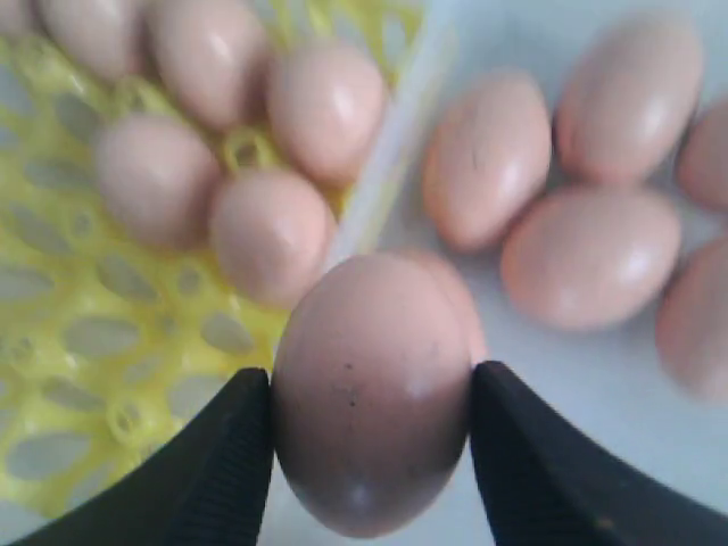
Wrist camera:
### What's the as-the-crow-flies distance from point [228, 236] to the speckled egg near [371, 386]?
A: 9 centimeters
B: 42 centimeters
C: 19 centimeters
A

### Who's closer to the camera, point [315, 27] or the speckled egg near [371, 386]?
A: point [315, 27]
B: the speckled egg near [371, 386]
B

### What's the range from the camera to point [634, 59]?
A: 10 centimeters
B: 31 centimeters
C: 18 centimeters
C

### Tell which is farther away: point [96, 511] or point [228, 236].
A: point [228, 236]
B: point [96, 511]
A

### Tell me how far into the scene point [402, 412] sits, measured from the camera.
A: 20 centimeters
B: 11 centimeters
B

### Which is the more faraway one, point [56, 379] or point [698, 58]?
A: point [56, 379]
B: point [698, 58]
A

